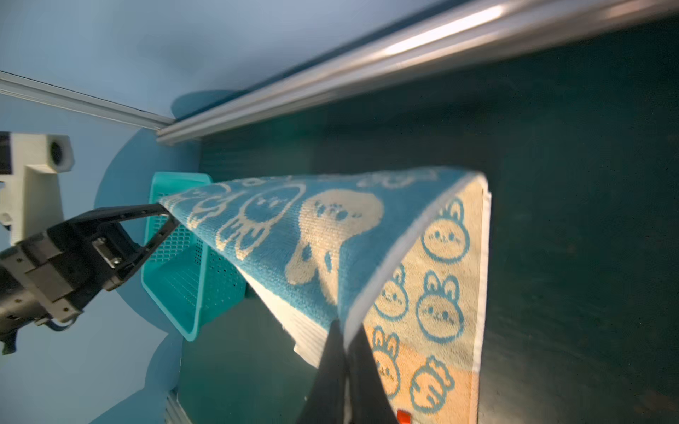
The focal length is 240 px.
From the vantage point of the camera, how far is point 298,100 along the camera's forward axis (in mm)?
335

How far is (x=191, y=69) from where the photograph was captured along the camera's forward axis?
1.243 ft

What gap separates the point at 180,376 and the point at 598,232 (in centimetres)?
90.1

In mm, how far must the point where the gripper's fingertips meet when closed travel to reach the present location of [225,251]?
89

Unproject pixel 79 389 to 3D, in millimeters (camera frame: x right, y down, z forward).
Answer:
(-620, 422, 565)

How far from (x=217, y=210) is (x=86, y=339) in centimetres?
71.3

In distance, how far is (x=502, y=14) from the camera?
0.182 metres

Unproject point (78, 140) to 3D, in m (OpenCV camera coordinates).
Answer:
(-0.592, -0.127, 0.537)

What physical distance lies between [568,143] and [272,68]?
1.186ft

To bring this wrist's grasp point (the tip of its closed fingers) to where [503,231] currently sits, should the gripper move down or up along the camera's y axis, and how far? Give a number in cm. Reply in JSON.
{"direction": "up", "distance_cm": 2.3}

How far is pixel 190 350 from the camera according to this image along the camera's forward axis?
24.54 inches

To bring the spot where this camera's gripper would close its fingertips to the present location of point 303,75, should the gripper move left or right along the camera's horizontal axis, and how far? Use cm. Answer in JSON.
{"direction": "left", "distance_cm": 4.6}

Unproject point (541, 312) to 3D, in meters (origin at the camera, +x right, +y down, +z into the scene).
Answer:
(0.171, 0.089, 0.201)

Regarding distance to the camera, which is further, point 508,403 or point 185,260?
point 185,260

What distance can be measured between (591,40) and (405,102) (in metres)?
0.159

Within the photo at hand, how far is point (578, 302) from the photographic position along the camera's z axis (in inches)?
7.39

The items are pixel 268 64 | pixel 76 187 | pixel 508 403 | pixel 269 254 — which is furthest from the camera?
pixel 76 187

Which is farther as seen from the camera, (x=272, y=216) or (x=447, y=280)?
(x=447, y=280)

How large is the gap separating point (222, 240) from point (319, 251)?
0.072 meters

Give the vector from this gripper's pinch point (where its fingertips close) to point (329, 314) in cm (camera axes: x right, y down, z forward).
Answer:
(-0.3, -0.9, -0.2)

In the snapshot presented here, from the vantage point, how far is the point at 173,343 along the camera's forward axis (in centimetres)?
71.2

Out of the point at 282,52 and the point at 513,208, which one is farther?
the point at 282,52

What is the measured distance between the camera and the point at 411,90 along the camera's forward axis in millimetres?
285

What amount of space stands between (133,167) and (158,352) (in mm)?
496

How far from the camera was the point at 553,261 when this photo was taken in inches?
7.81

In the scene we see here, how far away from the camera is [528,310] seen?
0.206 m

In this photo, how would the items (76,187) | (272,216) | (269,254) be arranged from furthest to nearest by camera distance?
(76,187)
(272,216)
(269,254)
